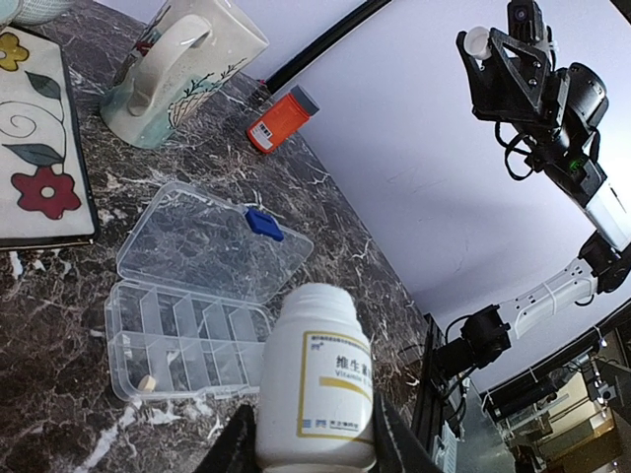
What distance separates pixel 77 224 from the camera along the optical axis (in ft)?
0.514

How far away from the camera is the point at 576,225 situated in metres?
0.623

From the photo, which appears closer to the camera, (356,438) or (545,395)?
(356,438)

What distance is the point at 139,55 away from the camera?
0.691ft

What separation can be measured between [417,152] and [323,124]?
0.250 metres

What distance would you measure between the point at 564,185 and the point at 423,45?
563 mm

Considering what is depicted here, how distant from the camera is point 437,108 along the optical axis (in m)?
0.730

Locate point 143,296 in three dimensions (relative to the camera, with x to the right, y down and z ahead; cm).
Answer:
(-9.6, 3.4, 18.0)

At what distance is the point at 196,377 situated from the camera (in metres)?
0.186

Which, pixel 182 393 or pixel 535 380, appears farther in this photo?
pixel 535 380

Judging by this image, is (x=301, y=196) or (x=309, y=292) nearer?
(x=309, y=292)

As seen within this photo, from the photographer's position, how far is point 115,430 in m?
0.126

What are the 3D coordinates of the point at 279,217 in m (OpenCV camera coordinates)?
(-0.034, -0.026, 0.417)

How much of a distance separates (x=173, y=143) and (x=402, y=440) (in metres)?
0.326

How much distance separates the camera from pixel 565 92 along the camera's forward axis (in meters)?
0.233

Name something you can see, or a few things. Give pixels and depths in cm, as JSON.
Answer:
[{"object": "white pill bottle", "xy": [315, 379], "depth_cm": 8.0}, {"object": "open organiser", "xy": [187, 341], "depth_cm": 19.5}]

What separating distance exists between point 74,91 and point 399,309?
1.924ft

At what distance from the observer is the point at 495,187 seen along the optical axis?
27.46 inches
